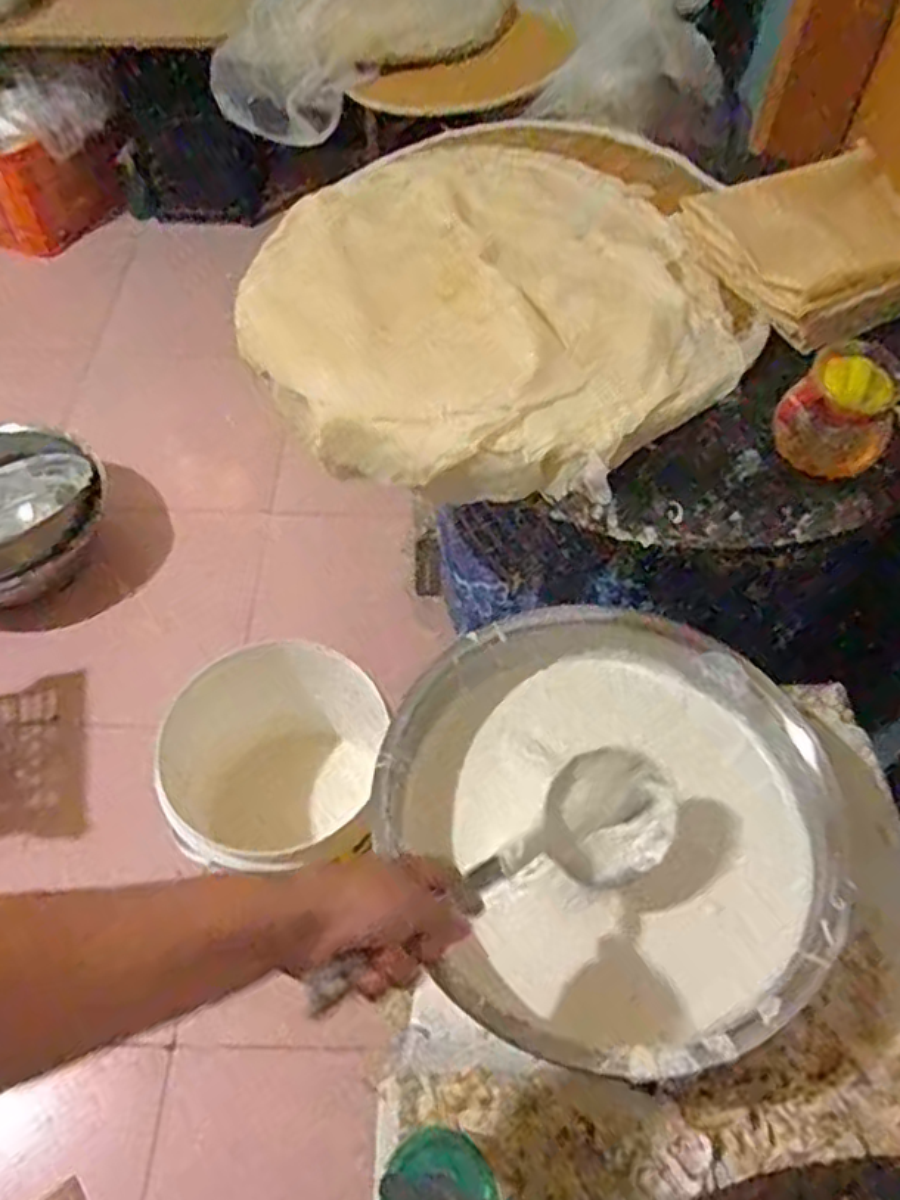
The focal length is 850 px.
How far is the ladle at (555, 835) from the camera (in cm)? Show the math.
Edges: (315, 1018), (638, 752)
True size ≈ 29.1 cm
Size in the image = √((638 - 315)² + (1018 - 752)²) = 418 px
Depth = focal length × true size / size in the image = 850 × 29.1 / 418 = 59.2 cm
